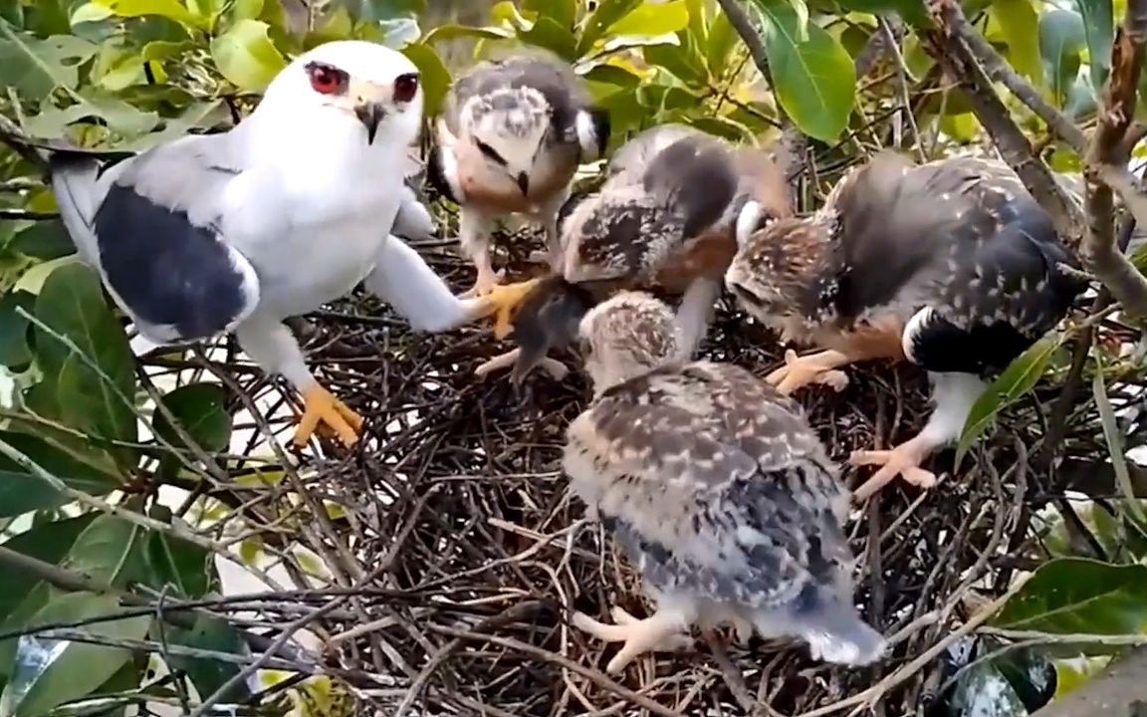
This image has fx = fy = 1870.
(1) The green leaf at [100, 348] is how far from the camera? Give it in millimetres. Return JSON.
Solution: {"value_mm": 584}
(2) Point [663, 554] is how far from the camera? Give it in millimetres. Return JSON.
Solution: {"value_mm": 534}
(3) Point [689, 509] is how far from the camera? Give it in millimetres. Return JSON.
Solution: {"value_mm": 526}
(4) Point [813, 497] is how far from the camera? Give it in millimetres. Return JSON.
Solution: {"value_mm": 526}
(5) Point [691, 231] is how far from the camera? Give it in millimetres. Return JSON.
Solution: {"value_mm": 643}
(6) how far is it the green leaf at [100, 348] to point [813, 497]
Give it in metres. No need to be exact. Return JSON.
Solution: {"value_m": 0.23}
